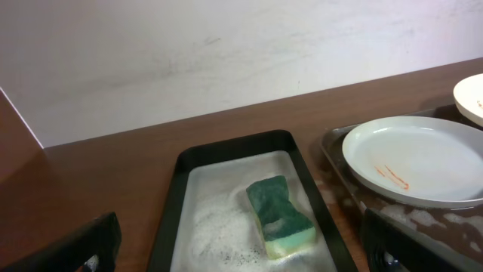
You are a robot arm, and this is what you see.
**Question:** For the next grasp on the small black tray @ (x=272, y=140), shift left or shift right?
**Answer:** Right

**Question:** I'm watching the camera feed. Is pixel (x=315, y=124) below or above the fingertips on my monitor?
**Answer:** Above

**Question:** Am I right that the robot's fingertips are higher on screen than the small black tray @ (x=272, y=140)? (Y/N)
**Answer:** N

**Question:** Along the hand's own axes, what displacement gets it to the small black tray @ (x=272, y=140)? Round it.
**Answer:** Right 0.05 m, down 0.11 m and forward 0.29 m

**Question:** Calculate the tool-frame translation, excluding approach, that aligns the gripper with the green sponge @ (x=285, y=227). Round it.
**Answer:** Right 0.04 m and down 0.12 m

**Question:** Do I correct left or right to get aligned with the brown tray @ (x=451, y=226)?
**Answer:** Right

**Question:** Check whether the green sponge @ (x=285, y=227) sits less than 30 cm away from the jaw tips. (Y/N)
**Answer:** Y

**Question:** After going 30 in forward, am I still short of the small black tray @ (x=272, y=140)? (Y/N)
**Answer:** N

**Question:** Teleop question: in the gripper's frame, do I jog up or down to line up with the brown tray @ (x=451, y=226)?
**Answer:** Down

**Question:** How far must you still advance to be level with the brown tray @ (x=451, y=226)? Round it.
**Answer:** 0.11 m

